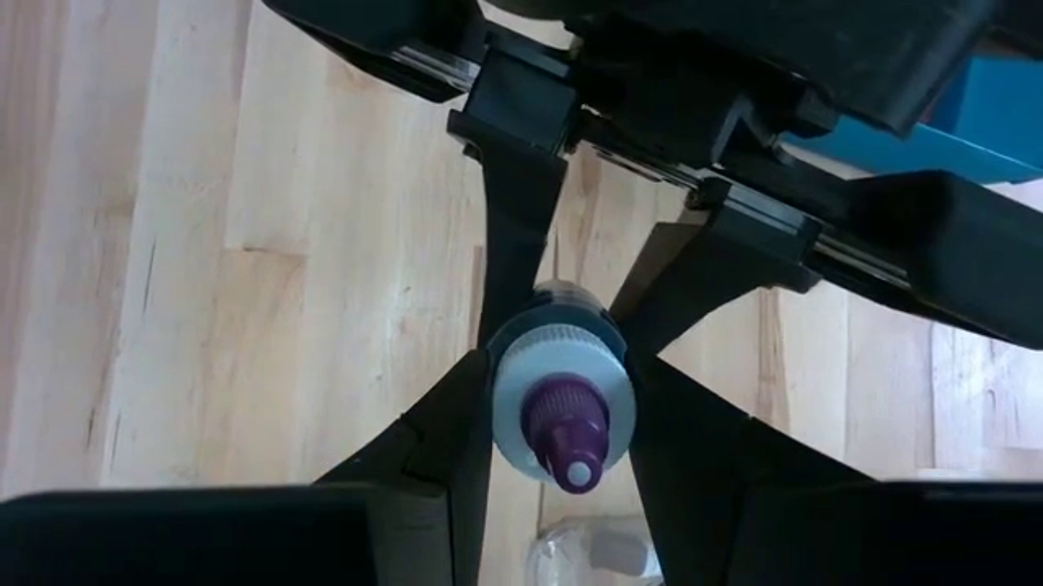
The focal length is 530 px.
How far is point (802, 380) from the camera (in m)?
0.30
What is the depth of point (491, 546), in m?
0.28
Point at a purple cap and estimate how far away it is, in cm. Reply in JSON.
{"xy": [563, 409], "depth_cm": 8.5}
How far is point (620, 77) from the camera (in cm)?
10.9
